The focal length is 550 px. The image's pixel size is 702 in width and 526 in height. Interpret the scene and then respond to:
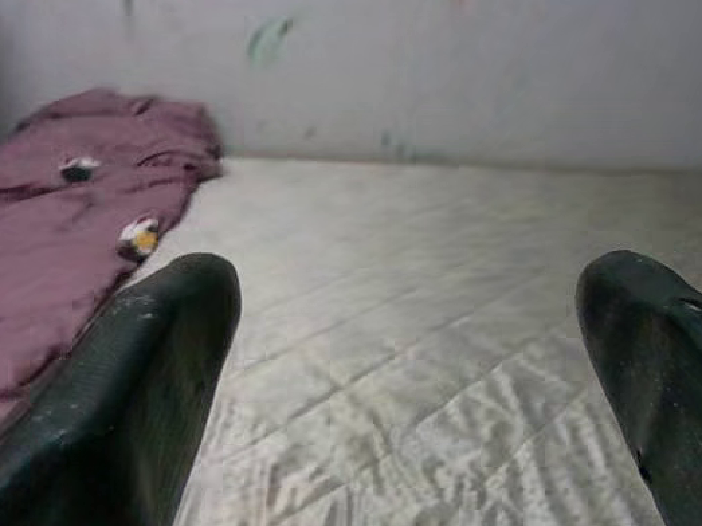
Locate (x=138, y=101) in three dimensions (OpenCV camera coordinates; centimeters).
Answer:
(-46.2, -35.3, 120.6)

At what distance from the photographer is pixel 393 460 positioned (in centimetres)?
54.2

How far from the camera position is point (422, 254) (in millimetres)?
892

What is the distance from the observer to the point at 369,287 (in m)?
0.808

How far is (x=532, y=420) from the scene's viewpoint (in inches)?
23.03

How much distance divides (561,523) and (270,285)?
49.4 cm

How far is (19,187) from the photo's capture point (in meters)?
0.981

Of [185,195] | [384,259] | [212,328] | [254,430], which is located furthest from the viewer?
[185,195]

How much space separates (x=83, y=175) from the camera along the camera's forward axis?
1038mm

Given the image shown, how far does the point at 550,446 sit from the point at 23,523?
22.77 inches

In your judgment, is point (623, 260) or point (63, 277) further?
point (63, 277)

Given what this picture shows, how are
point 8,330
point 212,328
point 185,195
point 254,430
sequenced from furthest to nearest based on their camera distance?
point 185,195 > point 8,330 > point 254,430 > point 212,328

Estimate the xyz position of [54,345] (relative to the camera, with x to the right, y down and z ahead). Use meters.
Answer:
(-0.356, 0.099, 0.674)

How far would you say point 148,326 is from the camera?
72 millimetres

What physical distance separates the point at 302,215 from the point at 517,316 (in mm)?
441

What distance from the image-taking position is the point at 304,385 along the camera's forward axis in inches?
24.89

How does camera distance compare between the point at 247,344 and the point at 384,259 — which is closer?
the point at 247,344

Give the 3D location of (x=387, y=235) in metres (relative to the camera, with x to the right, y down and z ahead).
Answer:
(0.064, -0.047, 0.950)

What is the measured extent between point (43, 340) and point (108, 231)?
26.9cm

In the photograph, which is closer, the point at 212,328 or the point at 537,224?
the point at 212,328

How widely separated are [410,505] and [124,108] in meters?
1.038

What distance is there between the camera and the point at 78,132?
3.682 ft

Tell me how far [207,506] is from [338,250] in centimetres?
48.0
